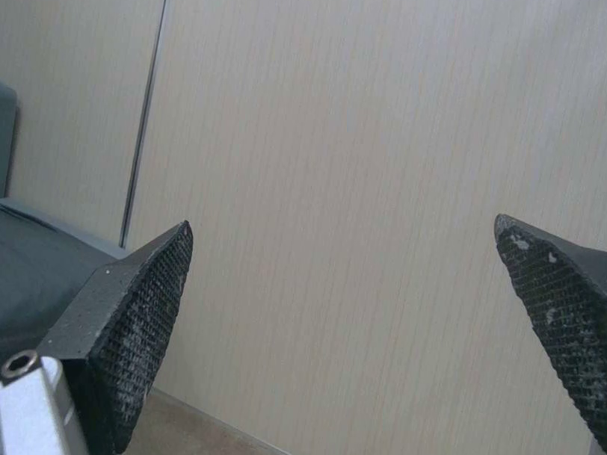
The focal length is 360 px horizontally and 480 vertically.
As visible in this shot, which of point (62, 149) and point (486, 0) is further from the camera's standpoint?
point (62, 149)

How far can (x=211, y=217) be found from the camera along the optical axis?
1.038 meters

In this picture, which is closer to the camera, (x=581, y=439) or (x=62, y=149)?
(x=581, y=439)

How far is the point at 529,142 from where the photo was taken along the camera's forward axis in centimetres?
85.8

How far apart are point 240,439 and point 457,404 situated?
0.593 meters

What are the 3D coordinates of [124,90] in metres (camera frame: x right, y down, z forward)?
(-0.528, -0.303, 1.077)

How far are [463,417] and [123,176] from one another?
42.30 inches

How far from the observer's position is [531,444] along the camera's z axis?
89.0 centimetres

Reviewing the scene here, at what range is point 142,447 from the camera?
0.894 metres

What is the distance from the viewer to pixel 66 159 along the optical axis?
112.5 cm

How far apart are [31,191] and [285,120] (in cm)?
83.3

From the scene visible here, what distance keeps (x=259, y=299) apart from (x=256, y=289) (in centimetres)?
2.2

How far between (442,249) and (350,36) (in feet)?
1.551

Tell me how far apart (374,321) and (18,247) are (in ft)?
2.838

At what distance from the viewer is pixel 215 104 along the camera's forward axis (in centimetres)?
102.2

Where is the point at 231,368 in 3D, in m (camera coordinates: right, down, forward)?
(-0.206, 0.303, 1.045)

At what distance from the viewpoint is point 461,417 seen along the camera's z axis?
36.43 inches

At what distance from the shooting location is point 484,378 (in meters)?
0.907

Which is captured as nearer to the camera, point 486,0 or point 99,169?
point 486,0

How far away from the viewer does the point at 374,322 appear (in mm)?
961

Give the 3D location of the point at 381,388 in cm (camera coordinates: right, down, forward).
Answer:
(20.8, 32.3, 96.5)
